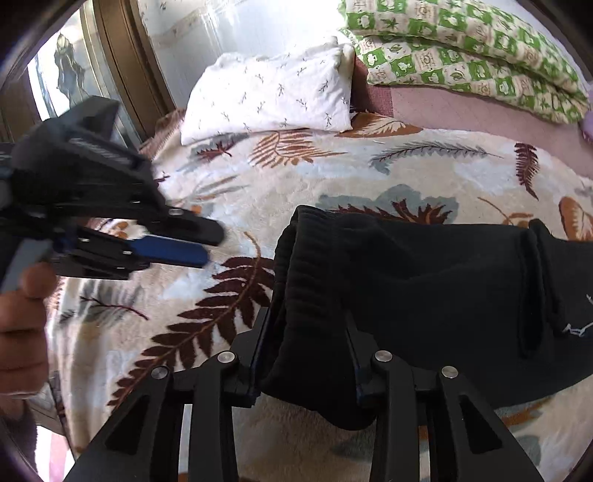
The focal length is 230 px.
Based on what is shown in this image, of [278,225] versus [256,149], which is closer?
[278,225]

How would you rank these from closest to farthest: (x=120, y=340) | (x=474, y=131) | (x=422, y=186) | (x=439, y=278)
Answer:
(x=439, y=278) < (x=120, y=340) < (x=422, y=186) < (x=474, y=131)

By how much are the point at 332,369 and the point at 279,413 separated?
0.058 meters

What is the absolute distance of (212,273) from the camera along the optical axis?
0.184 m

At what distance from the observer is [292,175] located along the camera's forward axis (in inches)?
10.92

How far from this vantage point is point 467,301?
11.1 centimetres

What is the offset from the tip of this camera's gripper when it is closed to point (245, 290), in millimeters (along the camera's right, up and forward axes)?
(-45, 9, 41)

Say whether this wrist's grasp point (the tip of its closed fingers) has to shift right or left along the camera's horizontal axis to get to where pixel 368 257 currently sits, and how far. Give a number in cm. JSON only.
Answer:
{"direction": "right", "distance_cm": 4.0}

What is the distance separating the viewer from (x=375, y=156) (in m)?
0.280

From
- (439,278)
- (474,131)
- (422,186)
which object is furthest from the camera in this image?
(474,131)

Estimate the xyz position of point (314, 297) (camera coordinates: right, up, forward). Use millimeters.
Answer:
(5, -19, 103)

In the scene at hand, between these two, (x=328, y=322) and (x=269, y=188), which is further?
(x=269, y=188)

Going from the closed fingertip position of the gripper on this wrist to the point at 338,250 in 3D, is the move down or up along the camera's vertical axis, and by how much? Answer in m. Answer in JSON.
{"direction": "up", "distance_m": 0.039}

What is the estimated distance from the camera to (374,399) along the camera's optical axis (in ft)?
0.201

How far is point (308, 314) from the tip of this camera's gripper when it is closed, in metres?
0.035

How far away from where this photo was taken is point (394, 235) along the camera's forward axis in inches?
6.28

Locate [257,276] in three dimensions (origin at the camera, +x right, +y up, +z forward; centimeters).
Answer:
(-3.6, -1.7, 17.7)

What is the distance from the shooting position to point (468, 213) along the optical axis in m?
0.184

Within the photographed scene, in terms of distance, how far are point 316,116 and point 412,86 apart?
8.22 inches

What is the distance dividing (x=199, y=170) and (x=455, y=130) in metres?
0.498

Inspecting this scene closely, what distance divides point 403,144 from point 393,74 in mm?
145

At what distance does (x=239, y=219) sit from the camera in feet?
0.756

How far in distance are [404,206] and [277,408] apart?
0.669ft

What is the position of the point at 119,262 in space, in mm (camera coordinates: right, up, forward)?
(-131, -5, 124)

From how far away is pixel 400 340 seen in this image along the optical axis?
11.0 cm

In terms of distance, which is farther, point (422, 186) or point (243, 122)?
point (243, 122)

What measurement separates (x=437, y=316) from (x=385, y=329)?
3.3 cm
